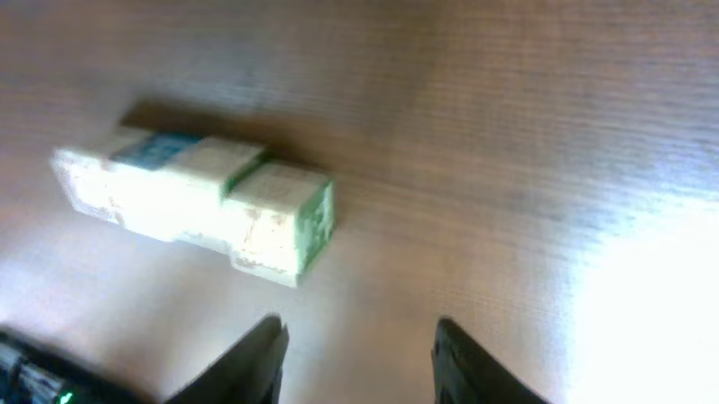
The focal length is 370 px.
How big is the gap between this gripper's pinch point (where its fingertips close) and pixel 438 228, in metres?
0.059

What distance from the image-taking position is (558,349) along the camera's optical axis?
14.6 centimetres

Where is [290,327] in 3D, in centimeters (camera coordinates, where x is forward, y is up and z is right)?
(21.7, -7.5, -3.9)

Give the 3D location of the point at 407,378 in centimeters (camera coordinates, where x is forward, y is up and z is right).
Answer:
(19.8, -9.7, 2.8)

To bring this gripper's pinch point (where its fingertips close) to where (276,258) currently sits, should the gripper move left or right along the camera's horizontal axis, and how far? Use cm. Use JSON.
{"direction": "left", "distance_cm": 2.9}

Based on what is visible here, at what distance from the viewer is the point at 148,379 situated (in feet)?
1.247

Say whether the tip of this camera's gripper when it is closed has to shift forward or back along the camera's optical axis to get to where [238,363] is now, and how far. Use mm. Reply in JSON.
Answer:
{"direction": "back", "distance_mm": 28}

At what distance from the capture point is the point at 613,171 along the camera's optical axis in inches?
4.11

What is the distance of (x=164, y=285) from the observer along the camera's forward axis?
0.254m

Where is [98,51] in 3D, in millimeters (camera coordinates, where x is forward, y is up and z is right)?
(161, 67, -115)

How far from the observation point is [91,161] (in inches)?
6.05

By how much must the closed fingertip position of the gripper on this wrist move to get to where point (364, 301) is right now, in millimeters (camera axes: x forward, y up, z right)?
(83, -14, 4)

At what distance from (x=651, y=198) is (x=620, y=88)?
3.4 cm

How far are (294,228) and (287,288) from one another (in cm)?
8.3

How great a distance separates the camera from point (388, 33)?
109mm

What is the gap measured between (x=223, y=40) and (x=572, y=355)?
0.597 feet

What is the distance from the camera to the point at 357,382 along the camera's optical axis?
8.63 inches

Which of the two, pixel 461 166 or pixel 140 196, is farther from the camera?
pixel 140 196

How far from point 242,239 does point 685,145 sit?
0.139 meters

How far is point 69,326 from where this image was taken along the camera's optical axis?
39.3 cm

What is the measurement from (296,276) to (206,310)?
0.142 metres

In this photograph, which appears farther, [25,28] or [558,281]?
[25,28]

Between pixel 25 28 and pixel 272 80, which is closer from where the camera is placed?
pixel 272 80

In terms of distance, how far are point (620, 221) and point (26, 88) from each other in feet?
0.930

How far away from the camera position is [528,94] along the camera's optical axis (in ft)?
0.339

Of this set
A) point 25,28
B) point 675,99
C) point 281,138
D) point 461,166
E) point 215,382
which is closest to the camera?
point 215,382

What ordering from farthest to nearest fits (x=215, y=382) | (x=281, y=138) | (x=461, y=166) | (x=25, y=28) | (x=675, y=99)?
(x=25, y=28), (x=281, y=138), (x=461, y=166), (x=675, y=99), (x=215, y=382)
